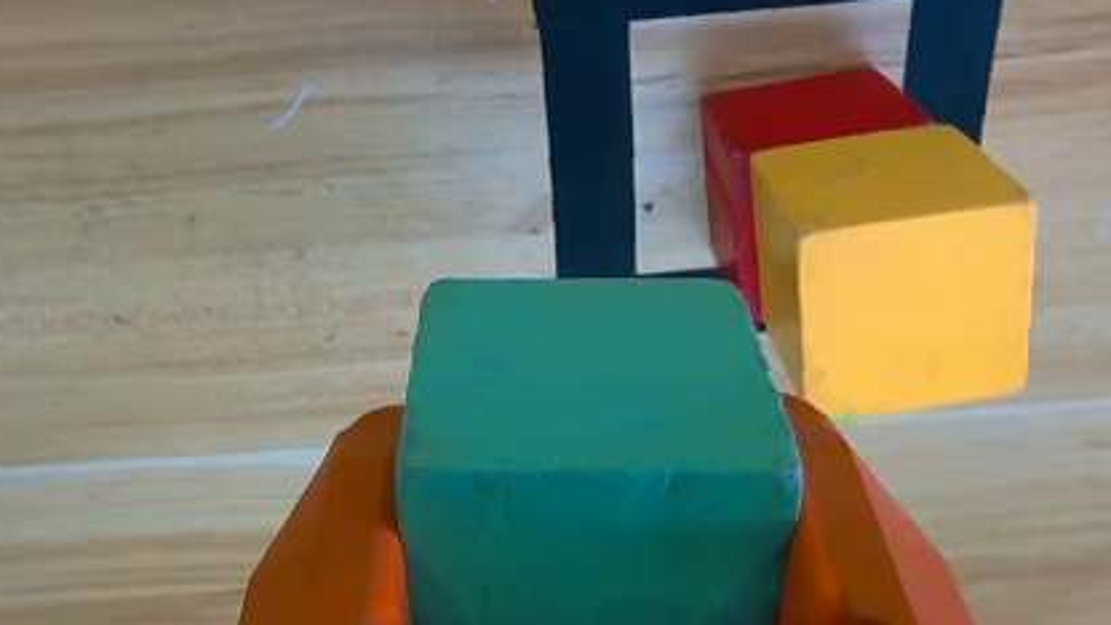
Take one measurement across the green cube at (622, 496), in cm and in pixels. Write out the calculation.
True size ≈ 4.1 cm
Edges: (399, 496), (799, 496)
Size in the image = 799 - 399 = 400 px
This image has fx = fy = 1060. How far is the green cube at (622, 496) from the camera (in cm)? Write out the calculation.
Distance = focal length × true size / size in the image = 1060 × 4.1 / 400 = 10.9 cm
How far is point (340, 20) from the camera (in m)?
0.234
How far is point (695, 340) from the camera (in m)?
0.125
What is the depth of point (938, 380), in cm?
18.6
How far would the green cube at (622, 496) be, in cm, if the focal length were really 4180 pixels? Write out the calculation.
Distance = focal length × true size / size in the image = 4180 × 4.1 / 400 = 42.8 cm
